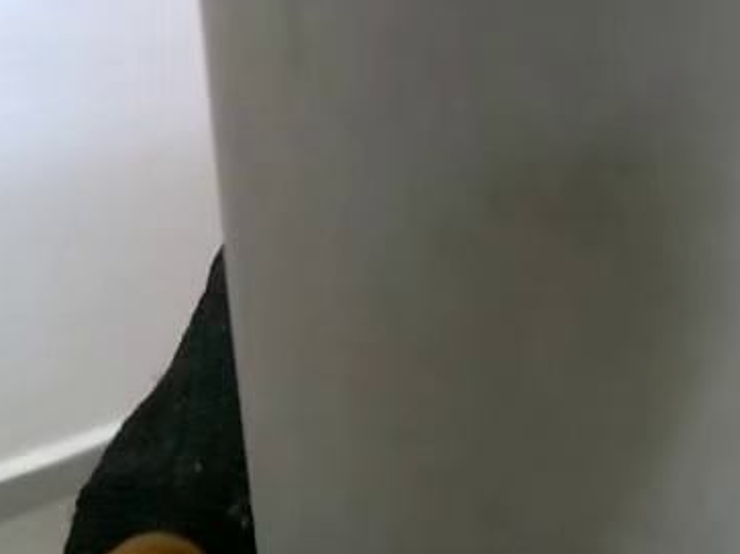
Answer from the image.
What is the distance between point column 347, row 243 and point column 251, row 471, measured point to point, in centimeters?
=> Point column 347, row 243 and point column 251, row 471 sit about 2.3 cm from each other.
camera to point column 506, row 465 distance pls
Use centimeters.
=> Along the camera's viewing axis, point column 506, row 465 is 5.8 cm out.
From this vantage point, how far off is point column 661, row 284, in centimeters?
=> Seen from the camera, point column 661, row 284 lies at a depth of 5.2 cm.
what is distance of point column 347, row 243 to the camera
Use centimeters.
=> Measured from the camera, point column 347, row 243 is 5.4 cm away.
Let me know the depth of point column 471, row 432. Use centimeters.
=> Point column 471, row 432 has a depth from the camera of 5.7 cm.
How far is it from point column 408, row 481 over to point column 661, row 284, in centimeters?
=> In the real scene, point column 408, row 481 and point column 661, row 284 are separated by 2.2 cm, point to point.
